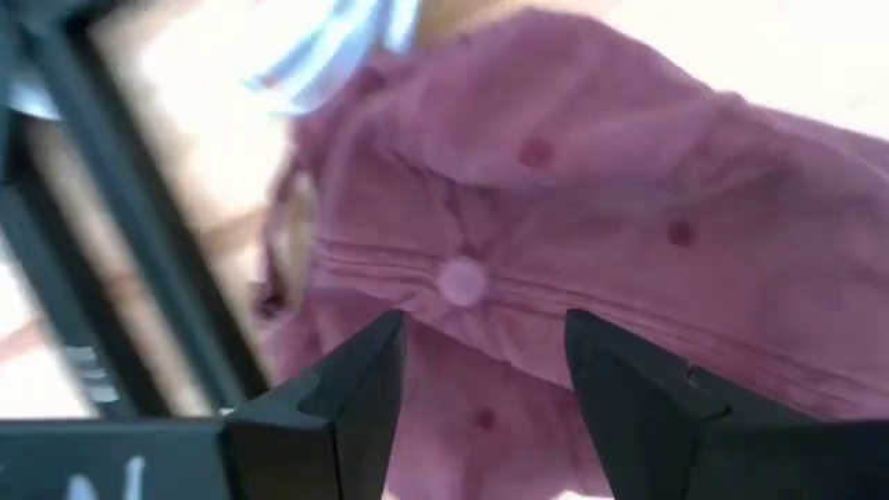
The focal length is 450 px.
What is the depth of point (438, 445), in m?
0.158
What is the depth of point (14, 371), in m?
0.209
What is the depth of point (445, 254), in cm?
14.7
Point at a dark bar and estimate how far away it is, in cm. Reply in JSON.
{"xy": [121, 167], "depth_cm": 17.7}
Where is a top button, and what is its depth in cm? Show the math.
Location: (461, 271)
Opposite edges: (438, 281), (488, 281)
Size in the image = 488 − 438 = 50 px
Physical size ≈ 1.6 cm
Distance from the camera = focal length × physical size / size in the image = 450 × 1.6 / 50 = 14.4 cm
